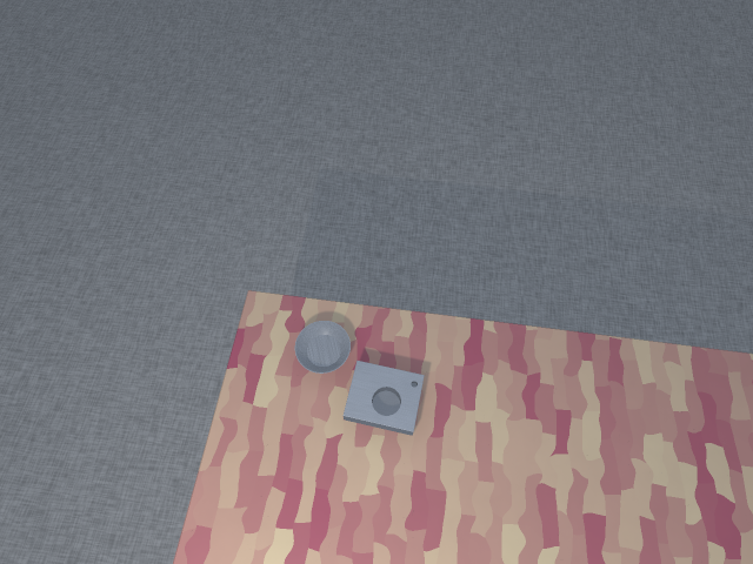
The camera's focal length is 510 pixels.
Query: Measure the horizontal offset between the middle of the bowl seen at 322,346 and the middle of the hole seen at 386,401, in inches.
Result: 5.0 inches
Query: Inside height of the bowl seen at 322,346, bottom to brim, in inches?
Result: 0.8 inches
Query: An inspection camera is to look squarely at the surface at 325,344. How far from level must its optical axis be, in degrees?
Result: 90°
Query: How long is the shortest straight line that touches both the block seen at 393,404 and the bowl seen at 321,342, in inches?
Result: 0.6 inches
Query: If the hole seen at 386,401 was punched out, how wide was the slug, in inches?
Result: 1.6 inches
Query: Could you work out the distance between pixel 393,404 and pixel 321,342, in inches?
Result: 5.8 inches
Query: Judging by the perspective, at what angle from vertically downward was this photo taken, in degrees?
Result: 27°
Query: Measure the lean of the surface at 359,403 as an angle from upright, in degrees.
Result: 90°
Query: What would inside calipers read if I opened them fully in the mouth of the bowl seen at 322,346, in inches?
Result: 3.2 inches
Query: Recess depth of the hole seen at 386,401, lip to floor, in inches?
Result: 0.9 inches
